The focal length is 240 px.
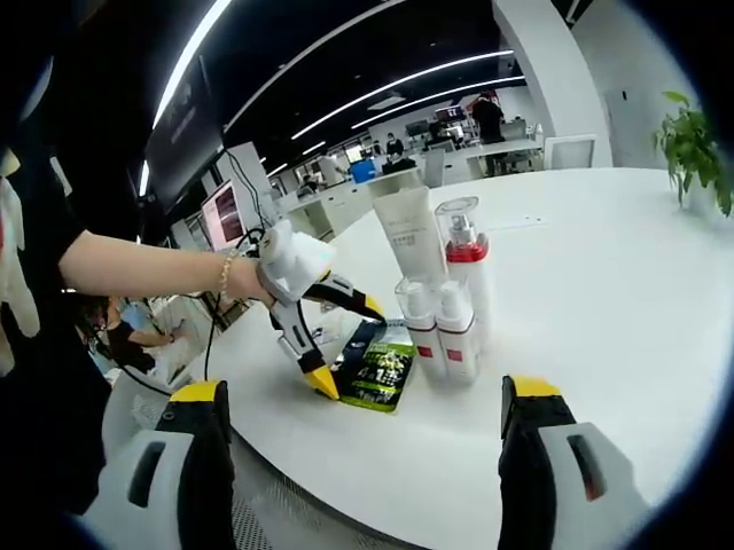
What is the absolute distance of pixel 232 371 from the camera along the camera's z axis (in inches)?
15.67

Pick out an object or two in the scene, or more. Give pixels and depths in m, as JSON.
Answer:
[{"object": "green pouch", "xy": [379, 364], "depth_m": 0.292}]

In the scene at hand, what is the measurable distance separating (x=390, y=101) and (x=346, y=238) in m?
5.38

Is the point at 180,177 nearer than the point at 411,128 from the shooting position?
Yes

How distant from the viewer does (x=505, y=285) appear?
0.32m

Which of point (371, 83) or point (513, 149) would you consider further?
point (371, 83)

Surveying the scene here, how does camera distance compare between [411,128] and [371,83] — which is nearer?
[371,83]

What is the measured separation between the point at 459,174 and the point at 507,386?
2.40 meters

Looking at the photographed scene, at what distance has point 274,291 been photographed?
256 mm

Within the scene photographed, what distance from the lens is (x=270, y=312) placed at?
0.27 m

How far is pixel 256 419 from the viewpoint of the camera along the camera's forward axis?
27.2cm

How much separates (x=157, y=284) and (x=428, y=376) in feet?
1.10

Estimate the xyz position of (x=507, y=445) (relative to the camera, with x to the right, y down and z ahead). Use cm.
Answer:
(5.5, 6.5, 6.3)

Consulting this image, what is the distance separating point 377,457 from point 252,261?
0.26 m

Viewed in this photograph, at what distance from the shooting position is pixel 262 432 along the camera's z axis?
250 mm

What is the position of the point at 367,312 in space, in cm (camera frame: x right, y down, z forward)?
(0.5, 5.4, 35.7)

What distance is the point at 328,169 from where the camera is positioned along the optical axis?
4.53 m

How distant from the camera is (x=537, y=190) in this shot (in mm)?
598
